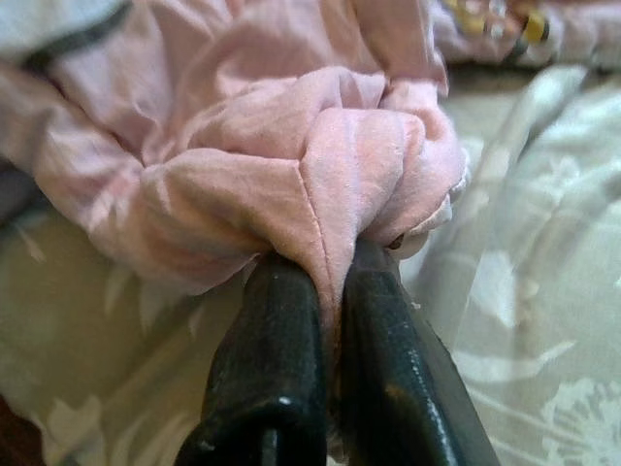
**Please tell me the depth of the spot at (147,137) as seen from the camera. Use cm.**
21.4 cm

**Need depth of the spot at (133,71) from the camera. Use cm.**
20.4 cm

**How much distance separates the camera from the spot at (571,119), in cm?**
26.6 cm

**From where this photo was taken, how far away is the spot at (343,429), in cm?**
6.7 cm

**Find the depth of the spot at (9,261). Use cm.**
22.3 cm

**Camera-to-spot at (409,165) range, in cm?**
8.9 cm

